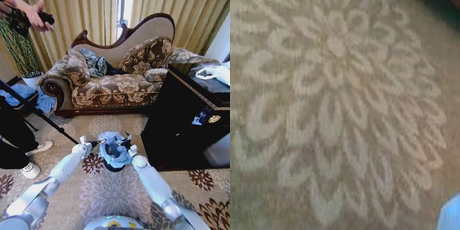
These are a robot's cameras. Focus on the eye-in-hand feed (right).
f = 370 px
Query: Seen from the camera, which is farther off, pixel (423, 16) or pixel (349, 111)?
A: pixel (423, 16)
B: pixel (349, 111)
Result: A
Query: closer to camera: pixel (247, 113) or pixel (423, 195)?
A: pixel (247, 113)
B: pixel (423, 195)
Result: A
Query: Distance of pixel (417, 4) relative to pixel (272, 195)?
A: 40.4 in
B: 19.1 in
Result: B
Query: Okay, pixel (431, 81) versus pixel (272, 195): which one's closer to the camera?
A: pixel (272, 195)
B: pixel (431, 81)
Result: A
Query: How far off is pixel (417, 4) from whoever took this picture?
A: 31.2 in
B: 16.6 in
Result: A
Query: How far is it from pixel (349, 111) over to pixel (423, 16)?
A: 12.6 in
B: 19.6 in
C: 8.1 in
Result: A
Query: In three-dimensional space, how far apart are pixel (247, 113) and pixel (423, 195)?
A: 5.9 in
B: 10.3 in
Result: B
